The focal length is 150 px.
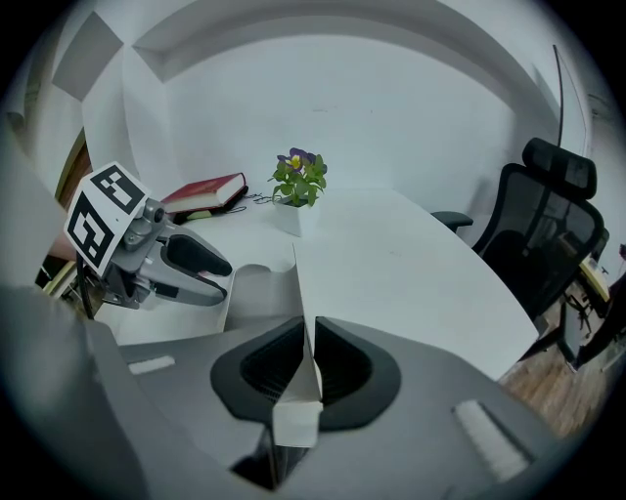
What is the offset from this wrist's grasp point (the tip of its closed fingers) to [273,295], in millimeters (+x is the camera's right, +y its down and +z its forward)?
(-43, 10, 79)

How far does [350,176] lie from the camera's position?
490 mm

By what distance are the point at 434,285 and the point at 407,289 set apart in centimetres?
4.6

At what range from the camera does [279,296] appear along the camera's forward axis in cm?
18.5

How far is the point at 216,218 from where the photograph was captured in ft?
1.350

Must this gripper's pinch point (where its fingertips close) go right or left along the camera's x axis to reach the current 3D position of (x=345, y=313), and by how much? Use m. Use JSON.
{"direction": "right", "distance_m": 0.046}

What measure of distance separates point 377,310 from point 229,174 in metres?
0.606

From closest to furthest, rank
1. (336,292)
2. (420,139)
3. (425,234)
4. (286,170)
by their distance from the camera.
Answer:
(336,292) < (286,170) < (425,234) < (420,139)

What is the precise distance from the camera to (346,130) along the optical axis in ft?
1.298

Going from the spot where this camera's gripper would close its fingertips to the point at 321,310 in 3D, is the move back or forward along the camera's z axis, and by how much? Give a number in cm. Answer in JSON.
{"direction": "forward", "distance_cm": 5.8}

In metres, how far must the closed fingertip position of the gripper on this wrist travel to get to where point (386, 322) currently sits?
0.101

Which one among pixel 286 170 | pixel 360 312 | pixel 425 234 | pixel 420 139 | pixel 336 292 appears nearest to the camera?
pixel 360 312

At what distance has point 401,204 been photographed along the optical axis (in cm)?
39.1

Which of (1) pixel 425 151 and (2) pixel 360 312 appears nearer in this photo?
(2) pixel 360 312

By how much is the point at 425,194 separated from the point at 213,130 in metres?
0.849

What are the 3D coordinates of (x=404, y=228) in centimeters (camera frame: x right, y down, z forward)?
(20.2, -4.3, 28.8)

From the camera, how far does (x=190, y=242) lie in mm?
168

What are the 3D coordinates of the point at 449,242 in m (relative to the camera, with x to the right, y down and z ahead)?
(0.280, -0.010, 0.236)

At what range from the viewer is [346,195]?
46.0cm

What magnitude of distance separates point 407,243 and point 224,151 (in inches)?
24.24

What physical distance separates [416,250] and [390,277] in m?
0.091

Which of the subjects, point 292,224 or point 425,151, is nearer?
point 292,224

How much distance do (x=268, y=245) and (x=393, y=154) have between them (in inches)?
20.39

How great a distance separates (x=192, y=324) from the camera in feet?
0.477

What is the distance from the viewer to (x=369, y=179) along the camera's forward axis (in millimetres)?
492

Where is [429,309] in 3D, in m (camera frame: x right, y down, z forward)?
(0.144, 0.075, 0.144)

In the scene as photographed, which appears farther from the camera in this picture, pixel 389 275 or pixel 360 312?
pixel 389 275
